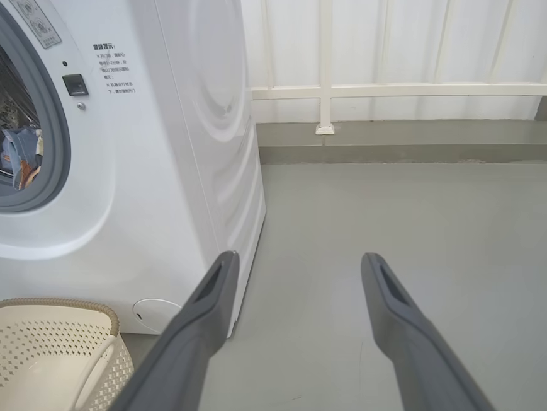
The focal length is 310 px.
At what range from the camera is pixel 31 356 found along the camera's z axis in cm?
55.5

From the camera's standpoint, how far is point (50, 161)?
1.275 ft

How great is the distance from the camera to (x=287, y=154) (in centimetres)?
109.3

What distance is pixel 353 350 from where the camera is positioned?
20.11 inches

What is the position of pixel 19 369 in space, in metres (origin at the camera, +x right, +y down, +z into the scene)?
(-0.451, 0.292, 0.545)

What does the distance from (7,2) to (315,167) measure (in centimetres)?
88.6

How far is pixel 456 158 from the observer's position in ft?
3.330

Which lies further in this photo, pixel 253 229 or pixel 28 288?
pixel 253 229

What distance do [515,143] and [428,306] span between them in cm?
75.5

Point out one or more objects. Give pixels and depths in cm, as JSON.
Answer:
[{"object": "white railing", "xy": [455, 91], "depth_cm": 101.6}]

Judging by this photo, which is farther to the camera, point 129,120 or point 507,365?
point 507,365

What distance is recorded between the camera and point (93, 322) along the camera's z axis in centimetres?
49.7

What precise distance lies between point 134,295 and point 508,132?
49.61 inches

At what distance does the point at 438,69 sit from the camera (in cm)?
100.0

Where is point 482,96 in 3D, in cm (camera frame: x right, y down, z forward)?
(79.1, -41.4, 110.7)

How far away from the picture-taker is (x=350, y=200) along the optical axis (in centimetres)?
89.2

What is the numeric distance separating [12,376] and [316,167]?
3.033 feet

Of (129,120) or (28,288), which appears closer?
(129,120)
